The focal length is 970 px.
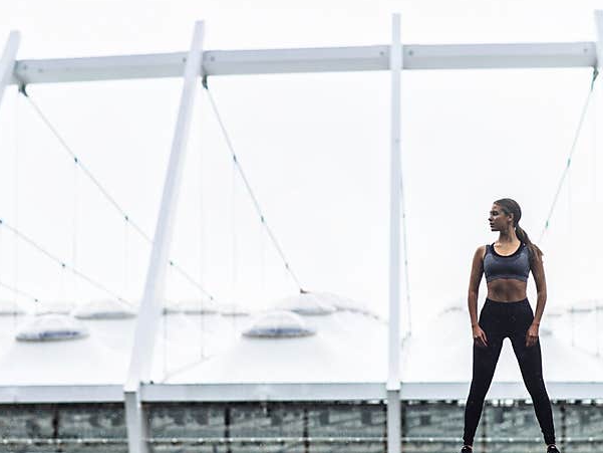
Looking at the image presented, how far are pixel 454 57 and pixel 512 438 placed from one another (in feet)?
30.0

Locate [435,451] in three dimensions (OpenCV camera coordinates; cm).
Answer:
(259, 433, 1853)

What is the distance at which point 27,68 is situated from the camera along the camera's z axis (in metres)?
23.9

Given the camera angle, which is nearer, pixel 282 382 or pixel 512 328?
pixel 512 328

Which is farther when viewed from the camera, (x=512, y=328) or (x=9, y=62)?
(x=9, y=62)

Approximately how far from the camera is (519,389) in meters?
18.2

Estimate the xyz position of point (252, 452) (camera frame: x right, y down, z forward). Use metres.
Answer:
(-0.96, 4.42, 18.84)

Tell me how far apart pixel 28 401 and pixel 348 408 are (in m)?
6.30

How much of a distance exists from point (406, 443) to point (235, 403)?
3421mm

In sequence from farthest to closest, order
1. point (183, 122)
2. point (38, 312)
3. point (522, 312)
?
point (38, 312)
point (183, 122)
point (522, 312)

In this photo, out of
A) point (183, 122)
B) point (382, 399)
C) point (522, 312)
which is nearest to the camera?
point (522, 312)

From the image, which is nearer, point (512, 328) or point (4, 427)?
point (512, 328)

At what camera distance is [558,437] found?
18381 millimetres

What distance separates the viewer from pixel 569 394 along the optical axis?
18066mm

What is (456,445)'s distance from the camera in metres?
18.4

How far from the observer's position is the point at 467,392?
18.0 meters

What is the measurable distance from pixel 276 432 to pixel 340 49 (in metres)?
9.24

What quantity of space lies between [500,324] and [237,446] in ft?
35.2

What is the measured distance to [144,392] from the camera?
18486 mm

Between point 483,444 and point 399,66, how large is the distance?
8.70 meters

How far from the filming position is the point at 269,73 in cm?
2334

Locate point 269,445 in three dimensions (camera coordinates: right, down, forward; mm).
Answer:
(-628, 4275, 18796)

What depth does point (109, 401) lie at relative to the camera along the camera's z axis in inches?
731
